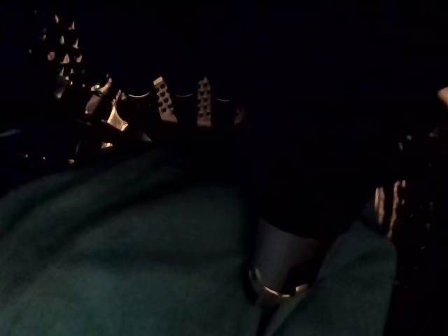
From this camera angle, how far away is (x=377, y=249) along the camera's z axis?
104 mm

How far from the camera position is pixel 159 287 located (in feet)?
0.254

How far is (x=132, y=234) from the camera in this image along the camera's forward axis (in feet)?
0.272

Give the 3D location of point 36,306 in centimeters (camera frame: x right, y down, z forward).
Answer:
(-6.9, 4.6, 7.4)

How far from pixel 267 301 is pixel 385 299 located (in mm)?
56

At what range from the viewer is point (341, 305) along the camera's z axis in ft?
0.302

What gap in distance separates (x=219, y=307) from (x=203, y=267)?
16 millimetres

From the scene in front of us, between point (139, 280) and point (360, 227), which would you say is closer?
point (139, 280)

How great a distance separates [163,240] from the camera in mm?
85

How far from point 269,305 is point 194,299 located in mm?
35

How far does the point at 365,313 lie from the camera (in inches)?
3.62

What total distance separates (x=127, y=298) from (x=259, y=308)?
0.174 ft

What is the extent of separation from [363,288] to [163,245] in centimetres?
9.1

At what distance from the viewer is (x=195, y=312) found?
79 mm

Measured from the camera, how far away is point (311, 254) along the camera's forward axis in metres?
0.087

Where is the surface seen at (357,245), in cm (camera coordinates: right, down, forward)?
(6.2, 3.4, 10.3)

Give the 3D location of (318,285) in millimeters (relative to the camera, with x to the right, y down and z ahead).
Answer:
(41, 50, 97)

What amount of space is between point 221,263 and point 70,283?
0.181ft

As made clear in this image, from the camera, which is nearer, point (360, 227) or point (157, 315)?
point (157, 315)

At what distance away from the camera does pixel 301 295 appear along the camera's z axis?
96 millimetres
